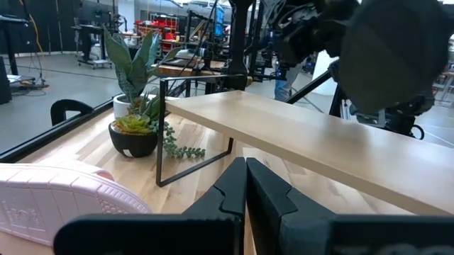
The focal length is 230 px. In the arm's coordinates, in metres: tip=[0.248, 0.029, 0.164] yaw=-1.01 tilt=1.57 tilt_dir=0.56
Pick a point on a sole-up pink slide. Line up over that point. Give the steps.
Sole-up pink slide: at (50, 194)
Spot straight below the gripper: (237, 244)
Gap right in the image ≈ -0.182 m
Gap up in the image ≈ 0.099 m
Image right, in the arm's axes = (cos(yaw), sin(yaw)) = (cos(-1.01), sin(-1.01)) = (0.532, -0.847)
Image up, in the arm's axes = (-sin(yaw), cos(yaw)) = (0.847, 0.532)
Move = gap right * image right + gap up * image up = -0.182 * (0.532, -0.847) + 0.099 * (0.847, 0.532) = (-0.013, 0.207) m
Target = tip + move = (0.248, 0.029) + (-0.013, 0.207) = (0.235, 0.236) m
Distance to move = sqrt((-0.013)^2 + 0.207^2) = 0.207 m
Lined up already (within 0.02 m)? 0.207 >= 0.02, so no
